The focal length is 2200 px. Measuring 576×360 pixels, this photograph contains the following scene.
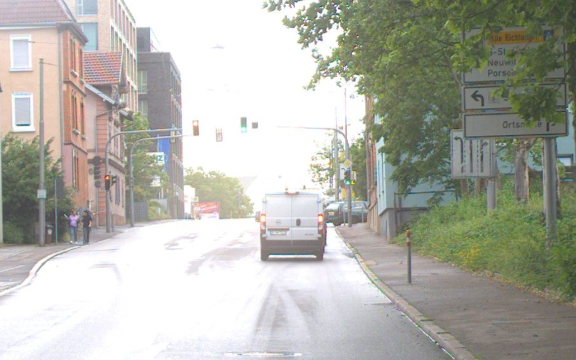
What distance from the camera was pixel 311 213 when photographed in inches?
2752

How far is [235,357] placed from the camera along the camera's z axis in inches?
897

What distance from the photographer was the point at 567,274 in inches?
1462

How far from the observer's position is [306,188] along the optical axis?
69.9 metres

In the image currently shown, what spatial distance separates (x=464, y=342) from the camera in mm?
24662

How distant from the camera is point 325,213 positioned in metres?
69.9

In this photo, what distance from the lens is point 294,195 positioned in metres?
69.9
